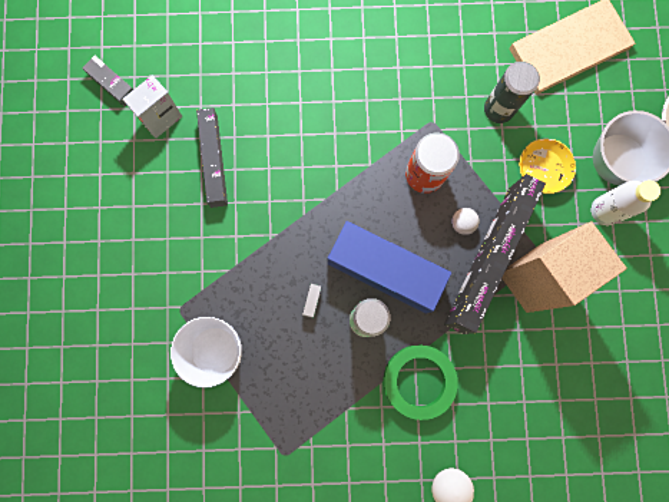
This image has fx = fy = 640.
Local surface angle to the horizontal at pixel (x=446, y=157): 0°
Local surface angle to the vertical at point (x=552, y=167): 90°
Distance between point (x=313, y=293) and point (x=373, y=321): 14.5cm
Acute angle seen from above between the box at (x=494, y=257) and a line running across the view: 63°
